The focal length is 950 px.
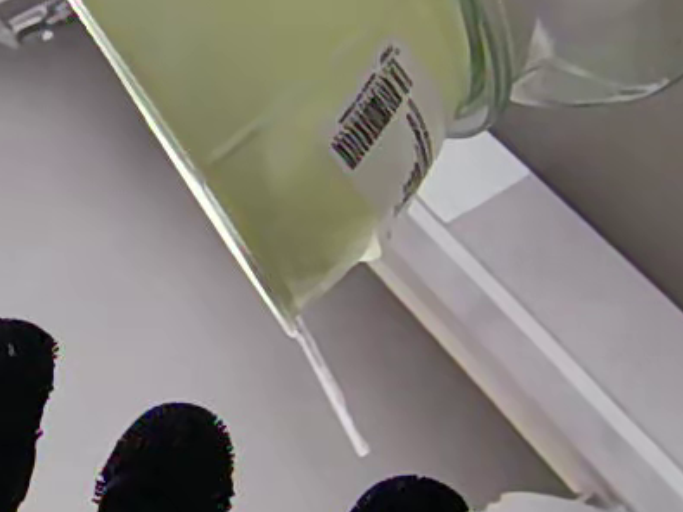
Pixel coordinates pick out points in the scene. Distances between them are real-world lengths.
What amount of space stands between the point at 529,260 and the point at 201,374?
18.2cm

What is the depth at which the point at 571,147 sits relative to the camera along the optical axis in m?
0.525

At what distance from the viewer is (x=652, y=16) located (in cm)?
17.5

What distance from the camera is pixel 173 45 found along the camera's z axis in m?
0.132

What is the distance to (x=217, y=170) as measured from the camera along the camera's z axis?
134 mm

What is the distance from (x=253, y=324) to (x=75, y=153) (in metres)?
0.145

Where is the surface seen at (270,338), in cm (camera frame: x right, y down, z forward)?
(-3.9, 4.4, 51.6)

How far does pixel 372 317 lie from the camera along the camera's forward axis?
52.9cm

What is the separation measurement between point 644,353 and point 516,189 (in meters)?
0.105

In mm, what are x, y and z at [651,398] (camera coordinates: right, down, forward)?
(139, 68, 526)

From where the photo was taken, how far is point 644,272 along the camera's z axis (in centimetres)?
55.3

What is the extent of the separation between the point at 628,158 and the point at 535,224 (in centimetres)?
8.3

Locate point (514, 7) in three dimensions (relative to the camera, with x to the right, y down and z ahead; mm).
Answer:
(26, -40, 169)

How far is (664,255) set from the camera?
524mm

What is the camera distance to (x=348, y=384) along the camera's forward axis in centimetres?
51.1

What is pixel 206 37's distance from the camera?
0.441 feet

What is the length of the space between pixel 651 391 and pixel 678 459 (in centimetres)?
3.3
